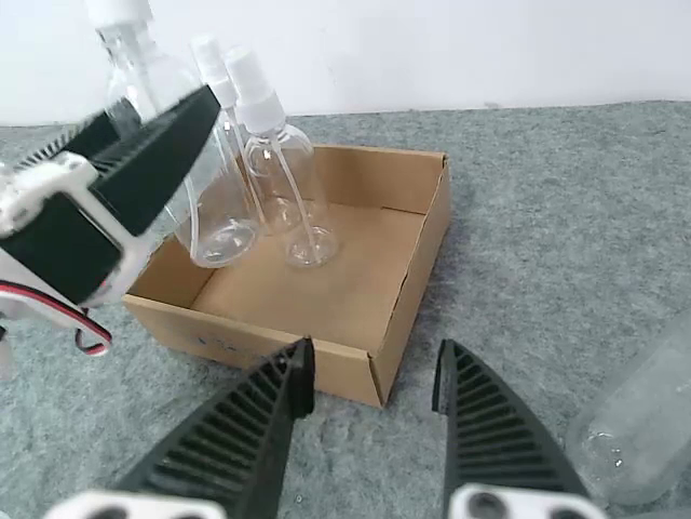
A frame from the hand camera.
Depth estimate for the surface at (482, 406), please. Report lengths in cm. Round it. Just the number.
10
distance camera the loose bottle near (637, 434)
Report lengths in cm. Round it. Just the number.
24
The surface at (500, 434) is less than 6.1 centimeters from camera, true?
No.
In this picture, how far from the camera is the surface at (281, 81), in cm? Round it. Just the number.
48
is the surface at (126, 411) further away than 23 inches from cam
No.
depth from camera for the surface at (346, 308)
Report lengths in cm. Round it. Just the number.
33
